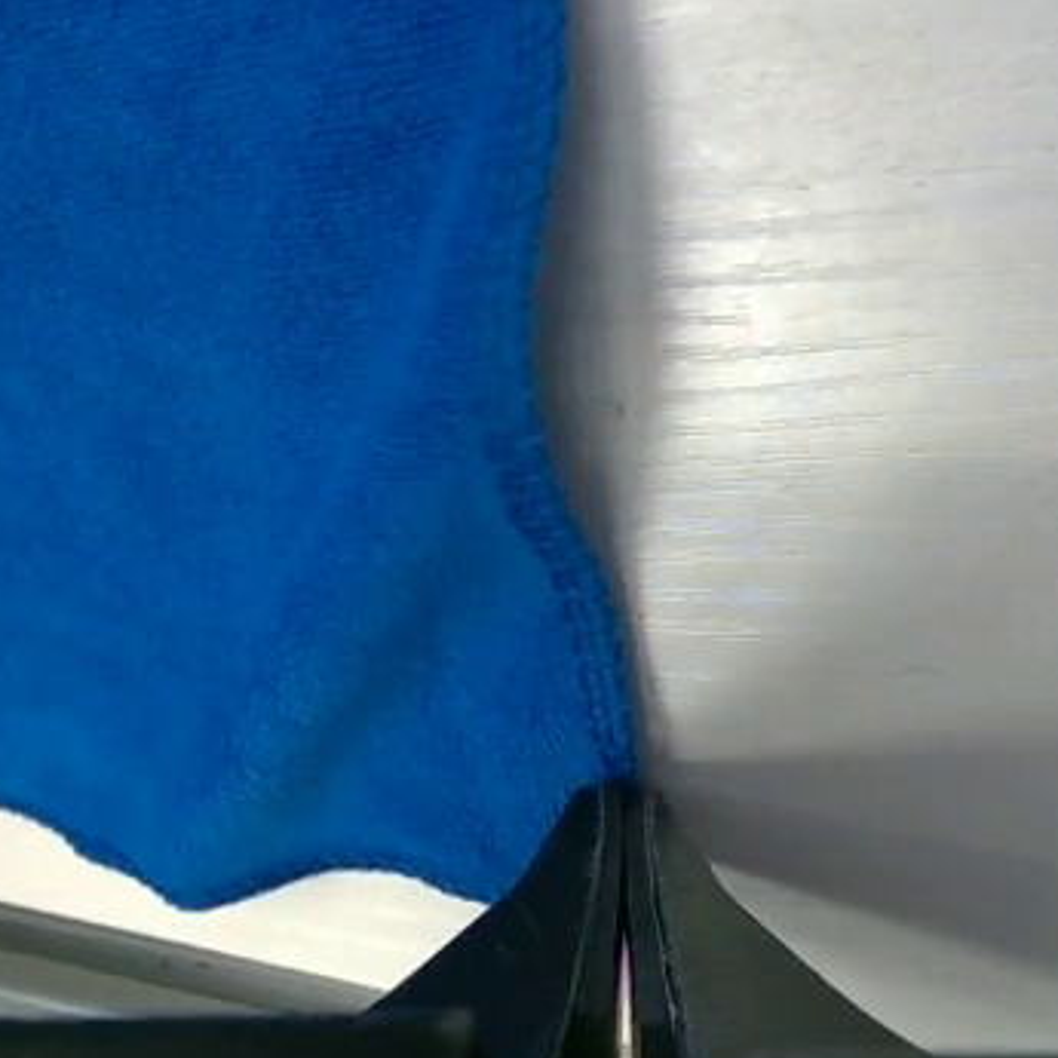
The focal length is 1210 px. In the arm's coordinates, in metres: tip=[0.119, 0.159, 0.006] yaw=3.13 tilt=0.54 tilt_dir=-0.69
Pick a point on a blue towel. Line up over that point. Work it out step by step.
Blue towel: pixel (93, 479)
Going straight down, the gripper lands at: (633, 811)
Offset right in the image ≈ -0.079 m
Offset up in the image ≈ 0.032 m
Image right, in the arm's axes = (cos(yaw), sin(yaw)) = (cos(3.13), sin(3.13)) = (-1.000, 0.012)
Image up, in the arm's axes = (-sin(yaw), cos(yaw)) = (-0.012, -1.000)
Move = offset right * image right + offset up * image up = -0.079 * (-1.000, 0.012) + 0.032 * (-0.012, -1.000) = (0.079, -0.033) m
Goal = tip + move = (0.119, 0.159) + (0.079, -0.033) = (0.198, 0.126) m
Distance to move = sqrt(0.079^2 + (-0.033)^2) = 0.086 m
Lined up already (within 0.02 m)? 0.086 >= 0.02, so no
